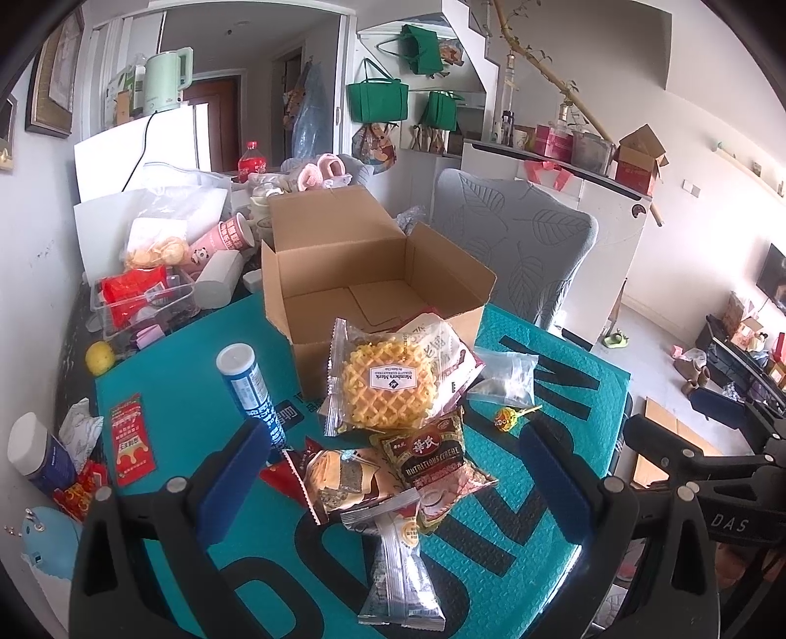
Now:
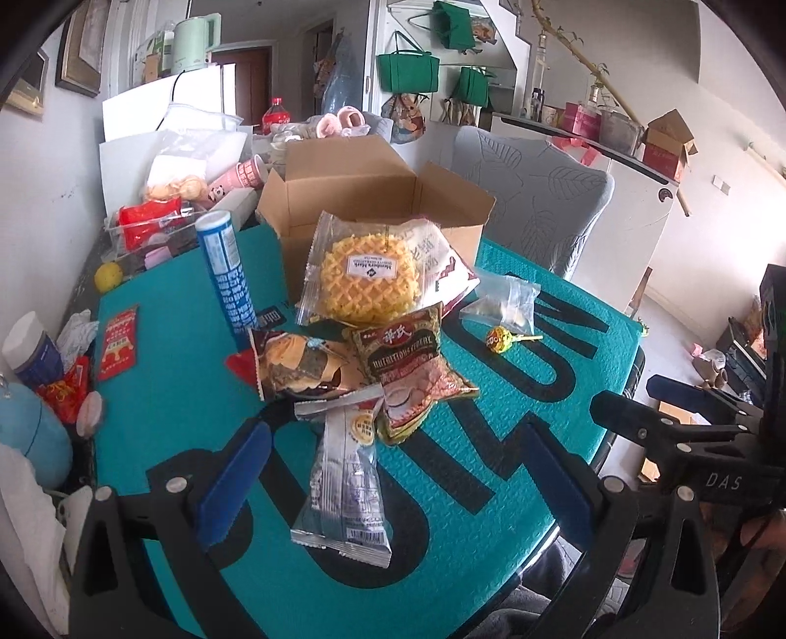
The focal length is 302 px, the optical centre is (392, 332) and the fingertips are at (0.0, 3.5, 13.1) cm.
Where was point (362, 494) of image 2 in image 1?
[418, 585]
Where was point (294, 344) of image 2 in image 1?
[331, 461]
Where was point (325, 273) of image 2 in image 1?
[348, 386]
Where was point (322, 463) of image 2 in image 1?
[385, 570]
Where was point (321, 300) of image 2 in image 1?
[347, 412]
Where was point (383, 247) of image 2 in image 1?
[402, 356]
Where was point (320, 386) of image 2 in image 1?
[364, 499]
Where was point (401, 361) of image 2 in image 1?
[431, 468]
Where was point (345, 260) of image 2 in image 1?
[366, 372]
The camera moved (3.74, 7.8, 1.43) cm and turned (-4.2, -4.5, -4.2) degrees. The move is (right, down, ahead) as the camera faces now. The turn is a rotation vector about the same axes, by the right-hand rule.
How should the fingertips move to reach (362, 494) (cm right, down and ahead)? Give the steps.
Same point in image 1: (418, 585)
Lens distortion: too large to triangulate
Depth ~ 16.1 cm
Right of the camera ~ -1.8 cm
Down from the camera ~ 9.7 cm
Offset = (right, down, depth) - fingertips = (-1.8, 9.7, 16.1) - (0.0, 3.5, 13.1) = (-1.8, 6.2, 3.0) cm
If I closed now, would that point be between the fingertips? no
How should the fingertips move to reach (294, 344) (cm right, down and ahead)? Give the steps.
Same point in image 1: (331, 461)
Lens distortion: too large to triangulate
Depth ~ 23.1 cm
Right of the camera ~ -7.7 cm
Down from the camera ~ 1.0 cm
Offset = (right, down, depth) - fingertips = (-7.7, 1.0, 23.1) - (0.0, 3.5, 13.1) = (-7.7, -2.5, 10.0) cm
If I closed now, would that point be between the fingertips? no
